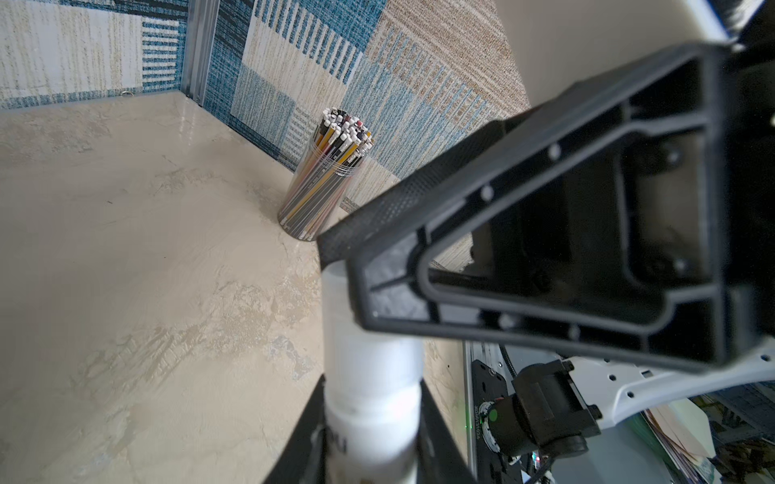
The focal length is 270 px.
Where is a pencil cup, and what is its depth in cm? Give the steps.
Position in the image: (331, 176)
Opposite edges: (297, 239), (353, 116)
Span in pixels = sqrt((353 - 297)^2 + (239 - 116)^2) = 135 px
True span: about 20.0 cm
Depth = focal length * true span / span in pixels = 270 * 20.0 / 135 = 40.0 cm
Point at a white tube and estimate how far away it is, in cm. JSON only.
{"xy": [373, 397], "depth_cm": 6.1}
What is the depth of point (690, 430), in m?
0.620
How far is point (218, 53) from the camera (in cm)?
55.4
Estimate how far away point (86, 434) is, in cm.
20.5
